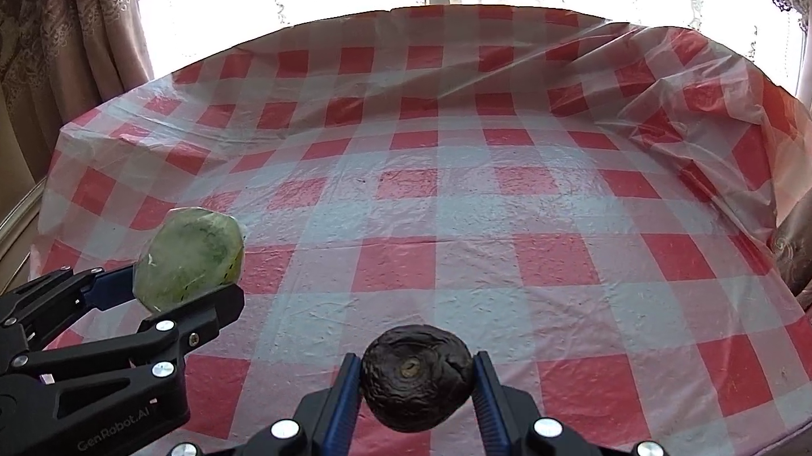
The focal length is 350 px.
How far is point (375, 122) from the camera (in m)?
0.464
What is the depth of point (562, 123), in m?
0.420
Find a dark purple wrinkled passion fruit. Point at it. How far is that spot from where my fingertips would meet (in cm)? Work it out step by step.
Where the fingertips would meet: at (420, 374), depth ≈ 12.9 cm
Dark purple wrinkled passion fruit: at (418, 368), depth ≈ 10.8 cm
Ahead = object depth − fingertip depth = 10.8 − 12.9 = -2.1 cm
Right of the fingertips ≈ -0.1 cm
Down from the fingertips ≈ -0.8 cm
Total distance = √(ahead² + right² + down²) = √((-2.1)² + (-0.1)² + (-0.8)²) = 2.2 cm
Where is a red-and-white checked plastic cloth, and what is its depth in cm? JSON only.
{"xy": [569, 191], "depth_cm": 29.4}
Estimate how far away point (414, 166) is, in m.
0.348
